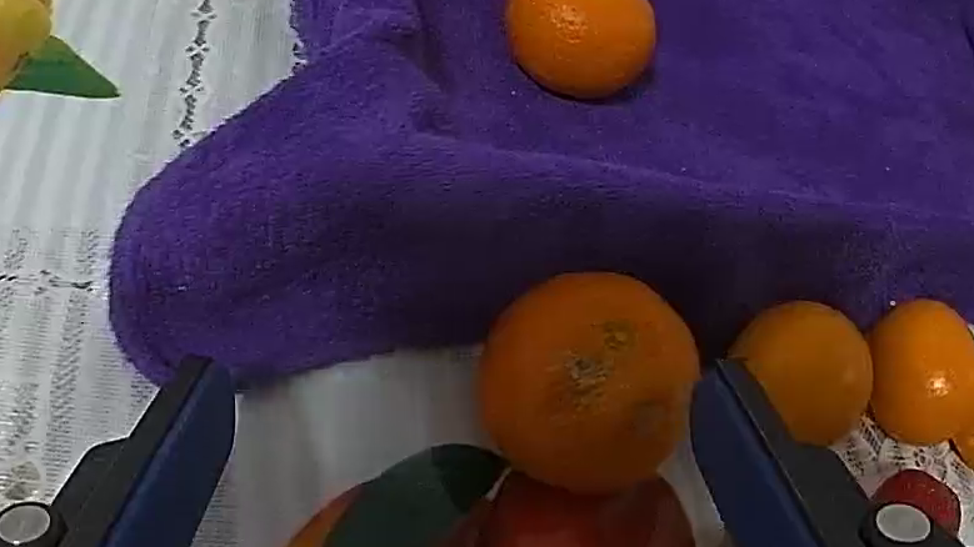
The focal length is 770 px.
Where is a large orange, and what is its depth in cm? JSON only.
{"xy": [589, 370], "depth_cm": 12.4}
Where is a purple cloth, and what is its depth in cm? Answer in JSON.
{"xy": [804, 144], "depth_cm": 22.3}
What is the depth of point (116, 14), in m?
0.184
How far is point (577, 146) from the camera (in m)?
0.189
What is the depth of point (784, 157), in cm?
21.4
